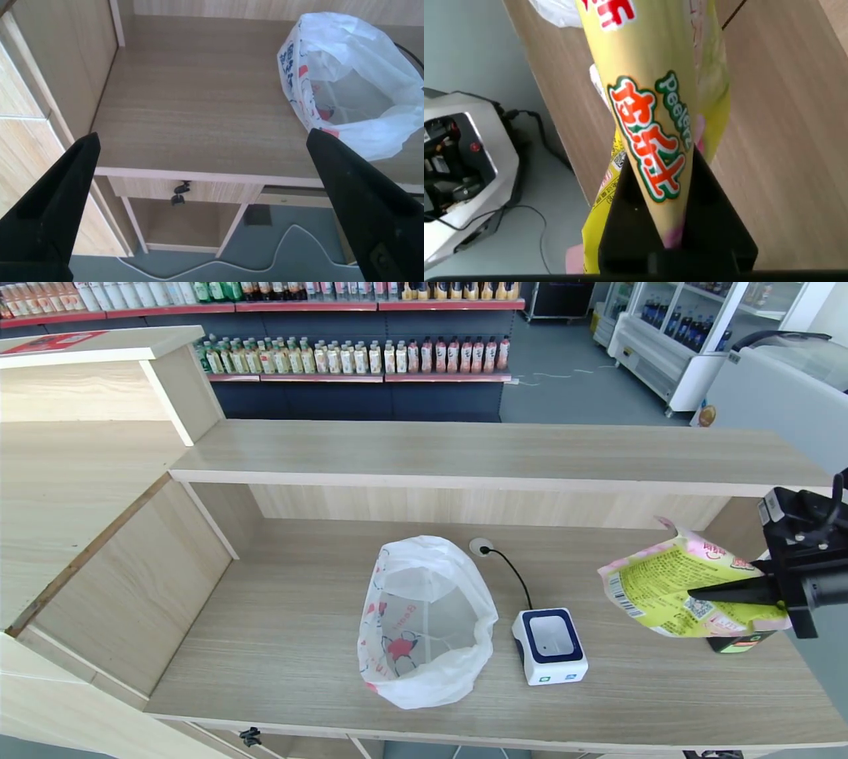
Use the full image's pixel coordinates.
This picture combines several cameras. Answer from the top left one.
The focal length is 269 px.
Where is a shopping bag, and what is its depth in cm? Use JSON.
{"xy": [356, 81], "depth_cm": 56.5}
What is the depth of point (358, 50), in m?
0.557
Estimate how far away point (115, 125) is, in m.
0.498
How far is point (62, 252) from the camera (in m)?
0.092
